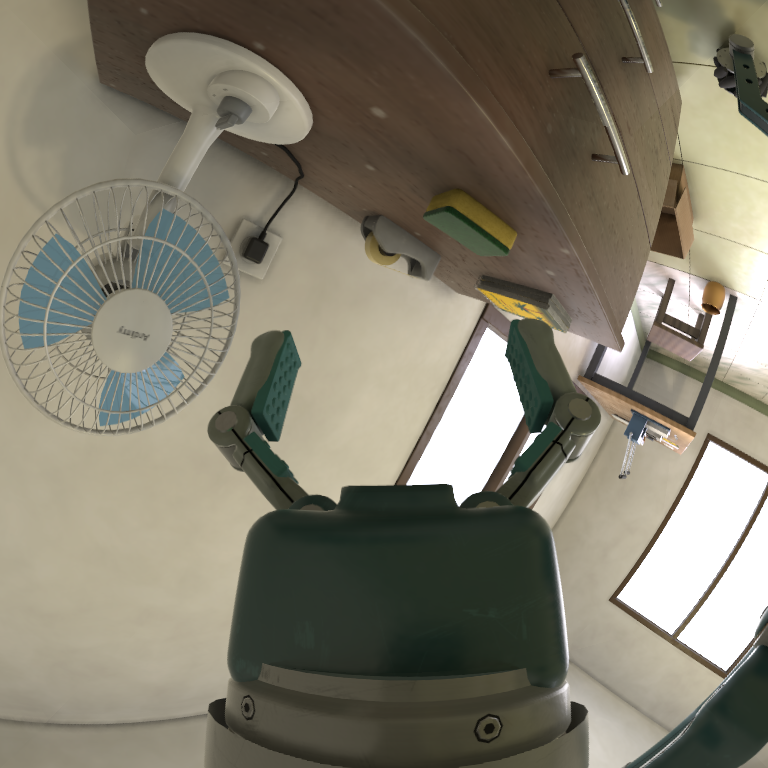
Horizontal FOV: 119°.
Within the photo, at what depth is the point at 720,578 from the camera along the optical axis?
1.765 m

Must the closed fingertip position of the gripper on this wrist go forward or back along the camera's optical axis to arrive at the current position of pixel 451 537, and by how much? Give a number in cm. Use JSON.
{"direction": "back", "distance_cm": 6.4}

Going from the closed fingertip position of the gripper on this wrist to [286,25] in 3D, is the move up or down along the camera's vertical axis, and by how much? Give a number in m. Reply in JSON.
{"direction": "up", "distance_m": 0.239}

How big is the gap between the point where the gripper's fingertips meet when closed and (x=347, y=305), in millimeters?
657

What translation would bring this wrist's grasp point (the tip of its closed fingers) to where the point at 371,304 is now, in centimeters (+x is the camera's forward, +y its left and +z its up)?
(67.1, 3.3, 15.9)

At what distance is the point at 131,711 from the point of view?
2.564 feet

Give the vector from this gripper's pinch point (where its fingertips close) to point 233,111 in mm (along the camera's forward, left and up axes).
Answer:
(122, 137, 224)

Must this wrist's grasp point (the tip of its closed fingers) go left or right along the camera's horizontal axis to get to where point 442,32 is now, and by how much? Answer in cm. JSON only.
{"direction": "right", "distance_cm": 3.4}

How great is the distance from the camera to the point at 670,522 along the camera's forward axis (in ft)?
7.455

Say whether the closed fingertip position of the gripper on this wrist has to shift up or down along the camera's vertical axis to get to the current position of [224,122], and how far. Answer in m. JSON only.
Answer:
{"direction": "up", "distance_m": 0.215}

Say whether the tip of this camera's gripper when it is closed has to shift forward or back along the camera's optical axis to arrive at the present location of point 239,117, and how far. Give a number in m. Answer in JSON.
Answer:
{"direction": "forward", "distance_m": 0.130}

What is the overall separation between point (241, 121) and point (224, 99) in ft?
0.092

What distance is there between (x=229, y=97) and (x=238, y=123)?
0.030 metres

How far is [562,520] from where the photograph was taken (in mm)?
2915

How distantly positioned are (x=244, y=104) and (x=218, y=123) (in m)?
0.031

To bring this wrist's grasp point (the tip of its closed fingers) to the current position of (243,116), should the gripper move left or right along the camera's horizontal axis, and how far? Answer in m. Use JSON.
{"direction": "left", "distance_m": 0.131}

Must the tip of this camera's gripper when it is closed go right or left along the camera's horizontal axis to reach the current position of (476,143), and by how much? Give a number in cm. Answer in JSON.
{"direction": "right", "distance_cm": 6.9}

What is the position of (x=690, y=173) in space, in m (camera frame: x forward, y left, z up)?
(0.783, -1.025, 0.704)

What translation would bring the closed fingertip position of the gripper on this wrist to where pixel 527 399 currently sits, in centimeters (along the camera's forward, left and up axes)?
(-2.0, -3.5, -1.9)

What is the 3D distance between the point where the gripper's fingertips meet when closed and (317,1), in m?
0.226
